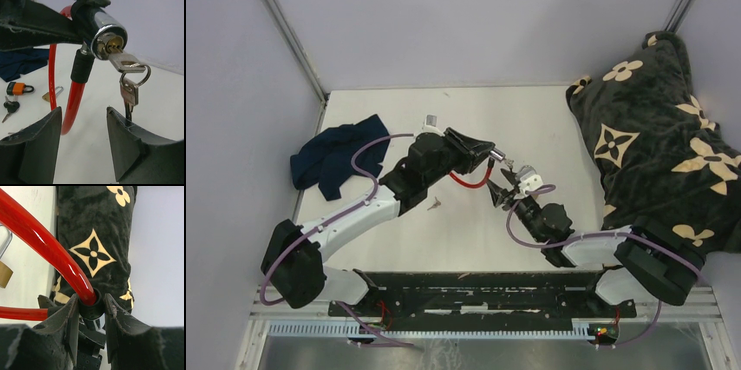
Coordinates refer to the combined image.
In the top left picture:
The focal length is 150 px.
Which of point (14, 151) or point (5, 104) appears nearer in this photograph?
point (14, 151)

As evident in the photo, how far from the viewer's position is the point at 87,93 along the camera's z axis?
0.452 m

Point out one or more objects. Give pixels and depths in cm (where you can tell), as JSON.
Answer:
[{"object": "counter", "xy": [178, 103], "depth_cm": 43.8}, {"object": "spare key", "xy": [129, 94], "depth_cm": 10.7}, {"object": "orange padlock", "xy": [19, 88], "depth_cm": 42.2}, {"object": "chrome cylinder", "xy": [109, 40], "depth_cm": 9.0}, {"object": "key ring", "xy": [143, 74]}]

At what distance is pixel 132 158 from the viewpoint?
69mm

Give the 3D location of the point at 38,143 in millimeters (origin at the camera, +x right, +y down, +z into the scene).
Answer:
(-26, 25, 71)

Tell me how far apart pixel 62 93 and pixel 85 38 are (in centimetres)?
35.4

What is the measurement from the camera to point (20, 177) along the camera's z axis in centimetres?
5.8

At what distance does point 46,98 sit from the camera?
1.342 feet

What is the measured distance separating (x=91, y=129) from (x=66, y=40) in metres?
0.269

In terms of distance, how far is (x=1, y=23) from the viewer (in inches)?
3.79

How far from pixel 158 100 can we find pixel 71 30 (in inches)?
15.65

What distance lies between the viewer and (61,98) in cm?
42.7

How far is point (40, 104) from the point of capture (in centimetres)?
40.3

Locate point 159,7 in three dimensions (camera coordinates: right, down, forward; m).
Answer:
(0.220, -0.275, 0.491)

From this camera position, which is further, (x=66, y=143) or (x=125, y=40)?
(x=66, y=143)

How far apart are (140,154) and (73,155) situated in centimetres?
26.9

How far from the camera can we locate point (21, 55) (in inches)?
21.93

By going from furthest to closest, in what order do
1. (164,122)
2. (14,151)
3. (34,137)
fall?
(164,122) > (34,137) > (14,151)
